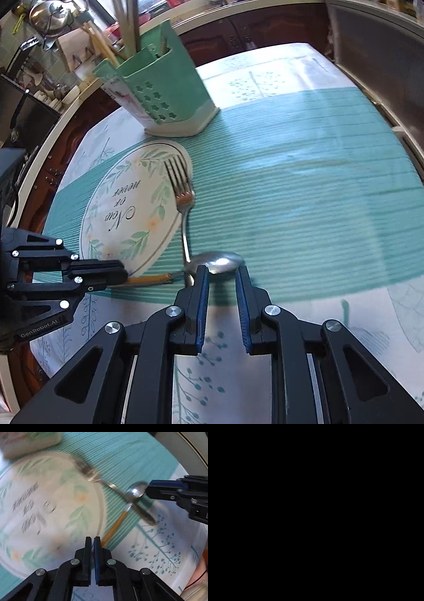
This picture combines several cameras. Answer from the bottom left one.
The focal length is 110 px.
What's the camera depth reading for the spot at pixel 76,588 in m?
0.116 metres
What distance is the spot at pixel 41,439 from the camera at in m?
0.126 metres
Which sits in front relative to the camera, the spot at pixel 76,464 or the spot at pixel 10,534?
the spot at pixel 10,534
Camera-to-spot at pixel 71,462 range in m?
0.145 metres
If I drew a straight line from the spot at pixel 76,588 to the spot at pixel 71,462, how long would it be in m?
0.174 metres
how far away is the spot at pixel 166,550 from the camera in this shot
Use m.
0.152 metres
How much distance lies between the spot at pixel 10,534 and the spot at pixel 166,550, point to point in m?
0.233 metres
